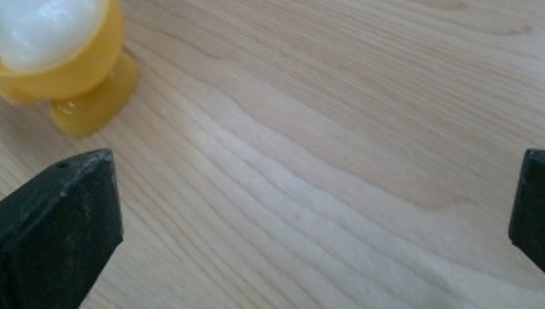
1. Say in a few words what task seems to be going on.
Possibly reaching for a tabletop object
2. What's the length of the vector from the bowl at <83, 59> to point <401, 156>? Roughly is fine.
0.13 metres
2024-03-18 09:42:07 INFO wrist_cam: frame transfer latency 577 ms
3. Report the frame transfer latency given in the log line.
577 ms
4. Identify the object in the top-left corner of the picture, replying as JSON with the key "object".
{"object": "yellow egg cup holding a white, egg-like item"}
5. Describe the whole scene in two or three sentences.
A light wooden surface with visible grain fills most of the view. A yellow cup-like holder with something smooth and white in it sits at the upper left, partly out of frame. Two dark gripper fingers show at the left and right edges, with nothing held between them.
